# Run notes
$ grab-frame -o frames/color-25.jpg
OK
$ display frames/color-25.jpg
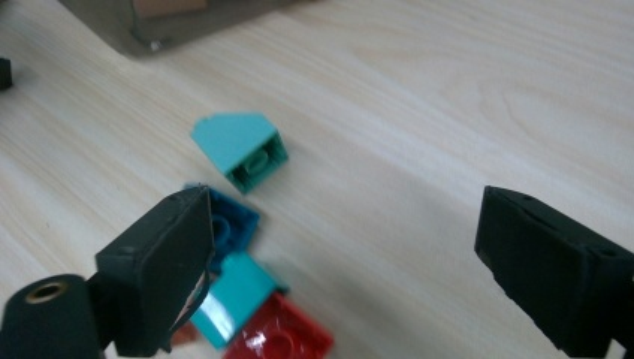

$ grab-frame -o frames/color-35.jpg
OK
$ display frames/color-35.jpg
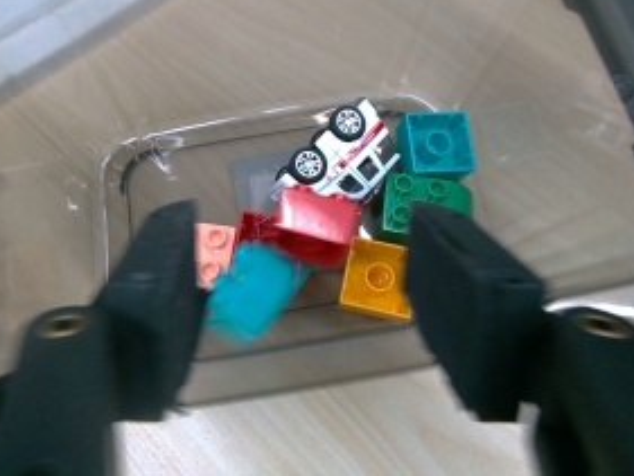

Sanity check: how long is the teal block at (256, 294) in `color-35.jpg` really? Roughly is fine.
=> 2 in.
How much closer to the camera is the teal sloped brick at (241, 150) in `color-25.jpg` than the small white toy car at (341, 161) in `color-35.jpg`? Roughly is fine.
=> 3 in.
